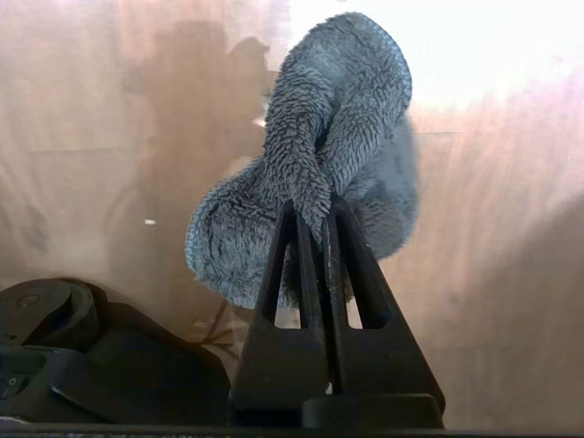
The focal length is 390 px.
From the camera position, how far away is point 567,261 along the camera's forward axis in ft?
1.739

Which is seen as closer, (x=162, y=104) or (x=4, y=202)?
(x=162, y=104)

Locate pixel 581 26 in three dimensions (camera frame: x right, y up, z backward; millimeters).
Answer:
(301, 201, -414)

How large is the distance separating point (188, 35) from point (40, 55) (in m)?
0.167

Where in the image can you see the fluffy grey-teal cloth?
(330,121)

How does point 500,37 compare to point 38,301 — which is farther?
point 38,301

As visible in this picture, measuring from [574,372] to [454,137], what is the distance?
17.14 inches

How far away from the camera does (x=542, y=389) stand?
0.621m

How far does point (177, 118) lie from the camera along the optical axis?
0.447m

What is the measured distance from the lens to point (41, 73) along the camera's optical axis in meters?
0.427

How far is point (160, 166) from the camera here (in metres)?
0.470

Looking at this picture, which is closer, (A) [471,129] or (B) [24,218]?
(A) [471,129]

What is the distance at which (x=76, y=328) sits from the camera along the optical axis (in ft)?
1.488

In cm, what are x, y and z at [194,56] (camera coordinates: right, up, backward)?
(-10.7, 17.6, -42.0)

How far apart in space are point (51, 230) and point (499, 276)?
601mm

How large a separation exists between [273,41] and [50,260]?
0.409 m

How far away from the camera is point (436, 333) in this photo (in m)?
0.572

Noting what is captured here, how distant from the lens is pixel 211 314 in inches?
21.87
